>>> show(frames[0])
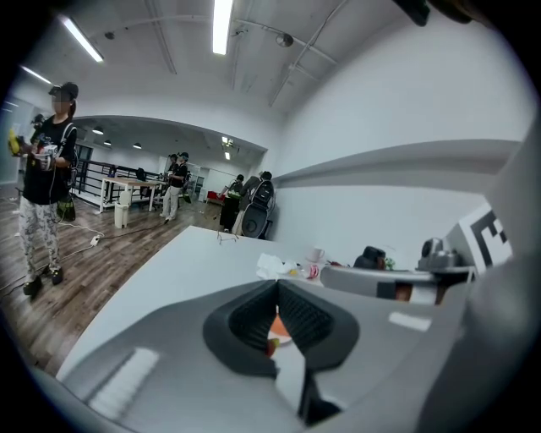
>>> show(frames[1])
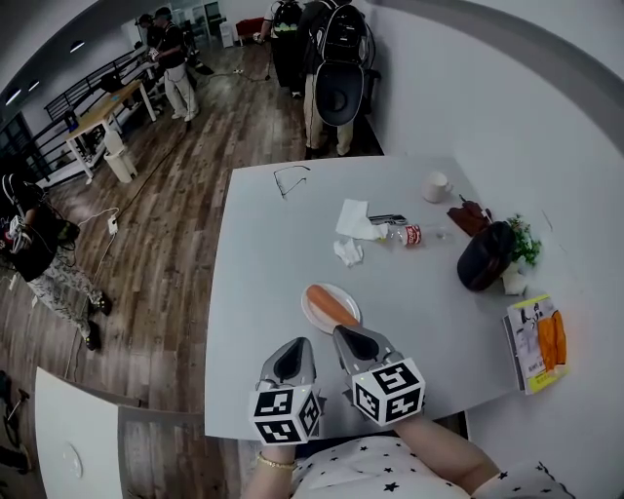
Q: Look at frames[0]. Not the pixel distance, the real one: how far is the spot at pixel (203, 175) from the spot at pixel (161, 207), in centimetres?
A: About 174 cm.
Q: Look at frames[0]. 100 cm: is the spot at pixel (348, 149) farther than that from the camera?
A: Nope.
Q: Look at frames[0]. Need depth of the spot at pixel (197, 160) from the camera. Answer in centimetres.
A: About 374 cm.
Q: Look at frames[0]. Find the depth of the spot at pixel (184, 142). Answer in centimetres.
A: About 350 cm.
